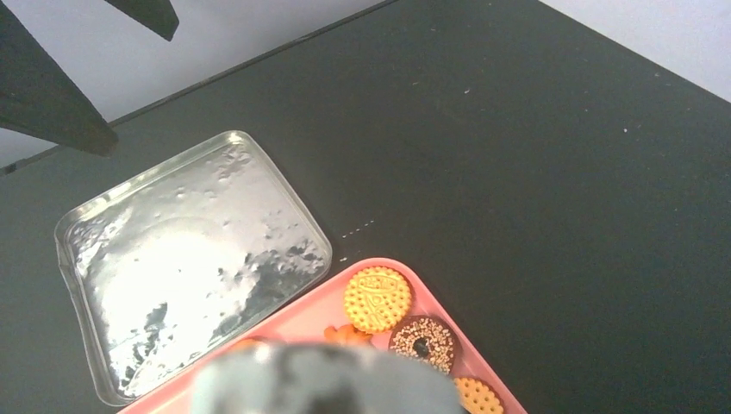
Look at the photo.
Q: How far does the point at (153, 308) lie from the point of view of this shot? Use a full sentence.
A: Along the camera's viewing axis, the point at (153, 308) is 28.3 cm out.
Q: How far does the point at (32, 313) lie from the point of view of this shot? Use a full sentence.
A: Along the camera's viewing axis, the point at (32, 313) is 28.8 cm out.
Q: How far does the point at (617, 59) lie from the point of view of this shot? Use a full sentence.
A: Along the camera's viewing axis, the point at (617, 59) is 41.1 cm out.
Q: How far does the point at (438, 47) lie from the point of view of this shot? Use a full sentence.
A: Along the camera's viewing axis, the point at (438, 47) is 43.7 cm out.
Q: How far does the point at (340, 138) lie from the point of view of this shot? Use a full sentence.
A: Along the camera's viewing axis, the point at (340, 138) is 36.8 cm out.
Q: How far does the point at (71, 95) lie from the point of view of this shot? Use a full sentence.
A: Along the camera's viewing axis, the point at (71, 95) is 13.0 cm out.
